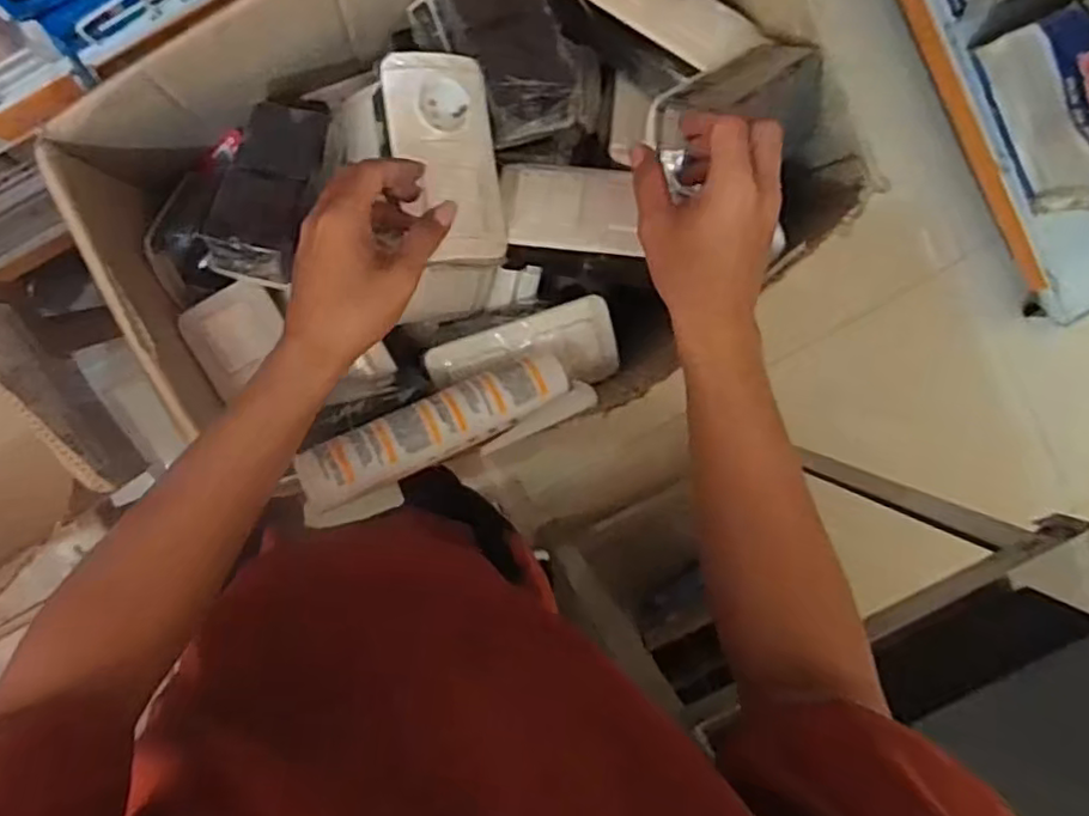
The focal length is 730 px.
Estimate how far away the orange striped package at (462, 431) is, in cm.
53.1
